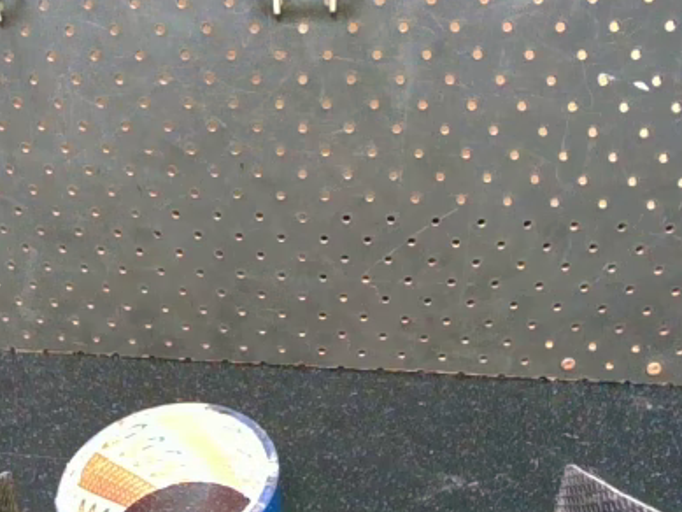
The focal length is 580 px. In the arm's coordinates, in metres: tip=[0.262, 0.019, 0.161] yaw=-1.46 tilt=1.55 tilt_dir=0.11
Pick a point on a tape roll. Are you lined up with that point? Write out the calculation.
Tape roll: at (170, 509)
Where the gripper would land if lowered vertically: below the picture
Gap right in the picture ≈ -0.062 m
Gap up in the picture ≈ 0.122 m
Picture right, in the arm's axes = (cos(yaw), sin(yaw)) = (cos(-1.46), sin(-1.46)) = (0.111, -0.994)
Picture up, in the arm's axes = (-sin(yaw), cos(yaw)) = (0.994, 0.111)
Move = gap right × picture right + gap up × picture up = -0.062 × (0.111, -0.994) + 0.122 × (0.994, 0.111) = (0.114, 0.075) m
Target = tip + move = (0.262, 0.019) + (0.114, 0.075) = (0.376, 0.094) m
Length of the move = √(0.114² + 0.075²) = 0.136 m
Lined up (within 0.02 m)? 0.136 ≥ 0.02, so no
